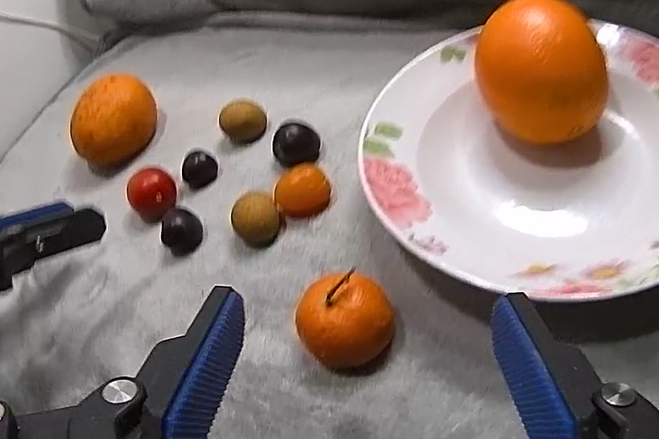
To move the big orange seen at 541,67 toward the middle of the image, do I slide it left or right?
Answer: left
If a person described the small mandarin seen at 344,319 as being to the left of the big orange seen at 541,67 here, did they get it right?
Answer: yes
